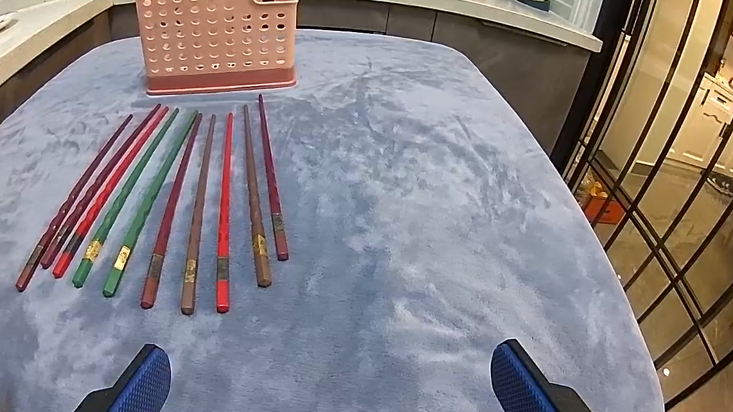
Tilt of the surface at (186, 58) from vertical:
2 degrees
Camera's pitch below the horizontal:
40 degrees
